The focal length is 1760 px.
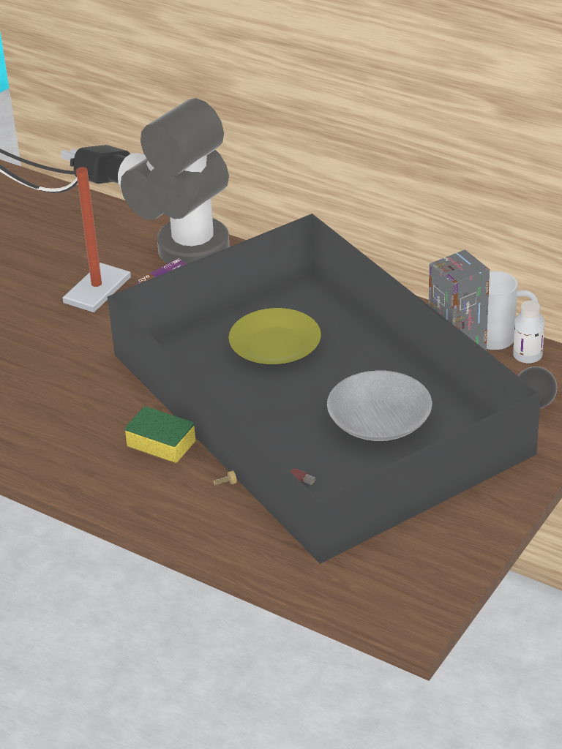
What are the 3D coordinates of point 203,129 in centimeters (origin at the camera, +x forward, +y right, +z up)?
(297.3, -13.1, 41.4)

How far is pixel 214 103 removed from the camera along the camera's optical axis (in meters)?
3.438

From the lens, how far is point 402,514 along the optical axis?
8.437ft

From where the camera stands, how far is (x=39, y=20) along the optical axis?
11.726ft

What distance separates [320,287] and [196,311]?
0.227 metres

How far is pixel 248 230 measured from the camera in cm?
358.6

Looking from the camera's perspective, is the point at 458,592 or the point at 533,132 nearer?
the point at 458,592

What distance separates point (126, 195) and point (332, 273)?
39.6 cm

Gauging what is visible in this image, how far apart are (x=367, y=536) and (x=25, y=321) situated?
2.588 ft

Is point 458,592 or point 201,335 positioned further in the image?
point 201,335

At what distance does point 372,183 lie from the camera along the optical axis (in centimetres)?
333.1

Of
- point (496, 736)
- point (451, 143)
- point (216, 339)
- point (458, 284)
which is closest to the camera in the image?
point (458, 284)

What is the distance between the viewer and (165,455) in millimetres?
2703

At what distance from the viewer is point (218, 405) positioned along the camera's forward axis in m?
2.619

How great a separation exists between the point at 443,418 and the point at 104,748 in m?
1.095

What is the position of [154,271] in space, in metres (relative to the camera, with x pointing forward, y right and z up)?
(3.054, -0.218, 0.179)

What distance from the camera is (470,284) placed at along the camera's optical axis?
273.6 centimetres
